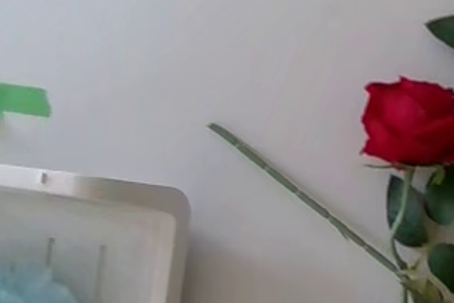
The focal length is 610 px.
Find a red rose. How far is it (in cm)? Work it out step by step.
Location: (406, 121)
Edges: (420, 81), (420, 165)
Size in pixels = 165 - 81 = 84 px
Actual size ~ 5.9 cm
Distance from the camera = focal length * actual size / size in pixels = 610 * 5.9 / 84 = 42.8 cm
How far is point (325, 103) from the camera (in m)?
0.491
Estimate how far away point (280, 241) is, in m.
0.487
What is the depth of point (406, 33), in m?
0.486
